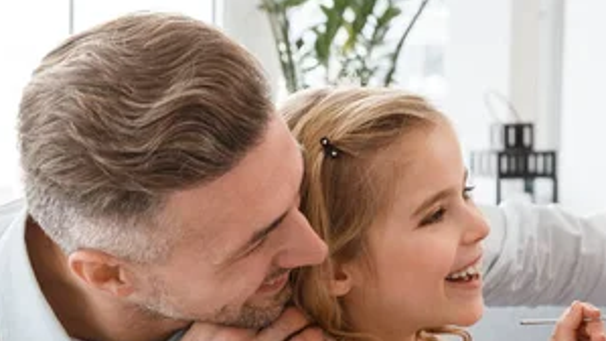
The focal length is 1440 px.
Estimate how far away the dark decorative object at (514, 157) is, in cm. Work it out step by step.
Endpoints: (470, 163), (557, 164)
True size ≈ 25.1 cm
Size in the image = √((557 - 470)² + (164 - 163)²) = 87 px
Distance from the camera = focal length × true size / size in the image = 1440 × 25.1 / 87 = 415.4 cm
